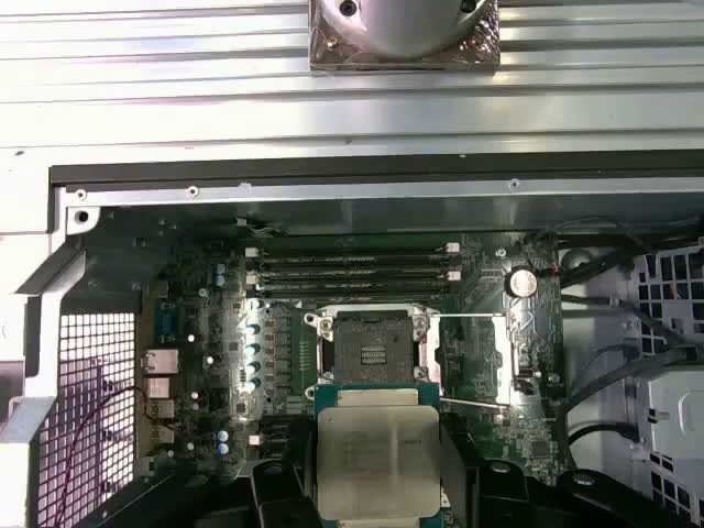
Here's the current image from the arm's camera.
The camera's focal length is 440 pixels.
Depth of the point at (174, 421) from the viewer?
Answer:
314 mm
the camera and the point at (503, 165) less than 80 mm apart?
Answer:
No
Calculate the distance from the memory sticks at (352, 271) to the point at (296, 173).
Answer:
152 mm
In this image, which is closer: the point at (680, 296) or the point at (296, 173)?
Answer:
The point at (296, 173)
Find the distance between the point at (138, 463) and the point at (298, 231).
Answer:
197 mm
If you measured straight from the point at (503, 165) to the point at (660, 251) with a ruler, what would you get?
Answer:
201 mm
